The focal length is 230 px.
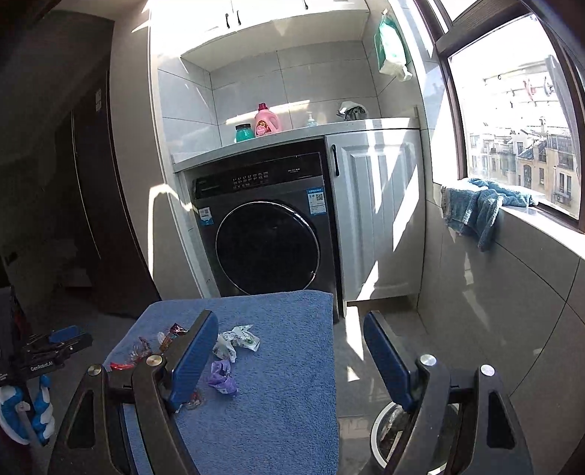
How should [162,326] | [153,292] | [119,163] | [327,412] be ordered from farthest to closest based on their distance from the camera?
[153,292]
[119,163]
[162,326]
[327,412]

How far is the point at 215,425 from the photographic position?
0.27 meters

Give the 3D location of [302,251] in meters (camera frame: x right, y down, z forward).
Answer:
(0.043, 0.059, 0.973)

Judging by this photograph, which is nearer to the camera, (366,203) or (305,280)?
(366,203)

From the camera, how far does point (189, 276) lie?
41.70 inches

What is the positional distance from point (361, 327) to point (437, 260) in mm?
507

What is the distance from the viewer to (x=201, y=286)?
3.617ft

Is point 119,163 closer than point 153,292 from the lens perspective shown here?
Yes

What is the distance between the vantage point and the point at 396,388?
6.4cm

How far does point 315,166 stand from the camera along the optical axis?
34.60 inches

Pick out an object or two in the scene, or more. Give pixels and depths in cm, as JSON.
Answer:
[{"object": "bin", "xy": [384, 430], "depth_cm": 39.4}]

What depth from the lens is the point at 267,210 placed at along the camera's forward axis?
0.94 metres

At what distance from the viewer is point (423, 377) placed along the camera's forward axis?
60 millimetres

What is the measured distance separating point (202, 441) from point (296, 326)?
12.68 inches

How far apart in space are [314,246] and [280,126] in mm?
916

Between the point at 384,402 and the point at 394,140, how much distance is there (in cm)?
101.5

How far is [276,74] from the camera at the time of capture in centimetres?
128.4

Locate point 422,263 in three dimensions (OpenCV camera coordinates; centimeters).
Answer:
(62.5, 11.6, 96.8)
